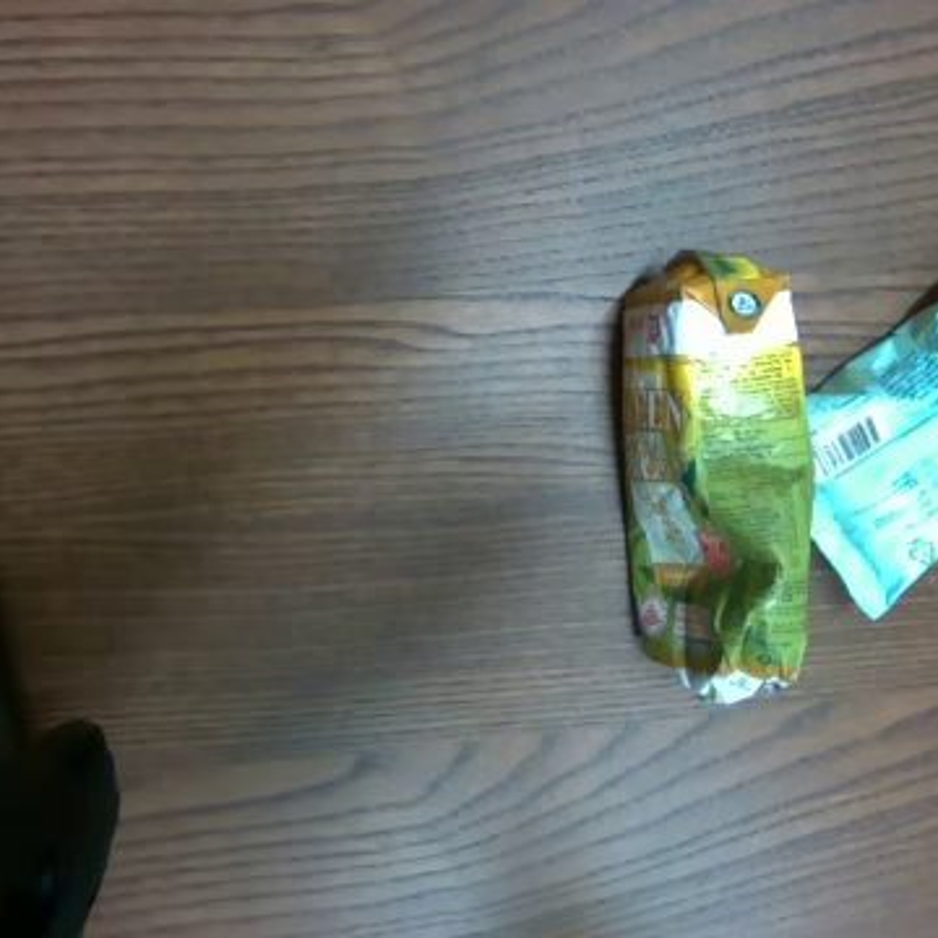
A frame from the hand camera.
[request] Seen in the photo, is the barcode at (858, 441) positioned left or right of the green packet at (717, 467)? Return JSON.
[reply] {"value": "right"}
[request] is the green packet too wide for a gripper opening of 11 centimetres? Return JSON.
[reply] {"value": false}
